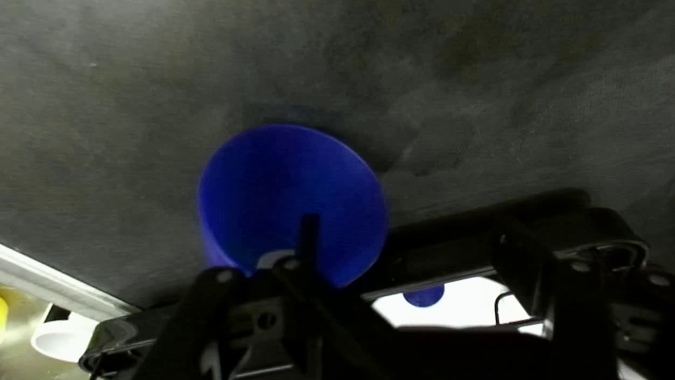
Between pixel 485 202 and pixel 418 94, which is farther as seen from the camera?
pixel 485 202

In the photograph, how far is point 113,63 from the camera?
15.9cm

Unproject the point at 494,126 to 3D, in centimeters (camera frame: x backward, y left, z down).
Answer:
(-20.0, -8.0, -3.2)

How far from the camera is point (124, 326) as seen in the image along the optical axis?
271 mm

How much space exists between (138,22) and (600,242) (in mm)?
241

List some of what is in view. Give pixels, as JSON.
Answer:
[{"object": "blue cup", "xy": [294, 185]}]

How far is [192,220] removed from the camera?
0.786ft

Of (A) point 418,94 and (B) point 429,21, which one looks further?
(A) point 418,94

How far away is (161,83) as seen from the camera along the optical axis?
16.7 cm

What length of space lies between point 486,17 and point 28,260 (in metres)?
0.308

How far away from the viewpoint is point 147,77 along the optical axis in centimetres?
16.5

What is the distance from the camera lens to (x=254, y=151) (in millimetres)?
175

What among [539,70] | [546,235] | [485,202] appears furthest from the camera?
[485,202]

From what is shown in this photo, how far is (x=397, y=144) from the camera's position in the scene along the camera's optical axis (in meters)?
0.204

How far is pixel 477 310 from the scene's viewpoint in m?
0.249

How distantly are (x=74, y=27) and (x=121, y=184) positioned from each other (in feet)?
0.296

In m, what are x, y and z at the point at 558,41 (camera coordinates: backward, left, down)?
(-0.167, -0.094, -0.063)

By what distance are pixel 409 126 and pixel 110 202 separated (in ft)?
0.562
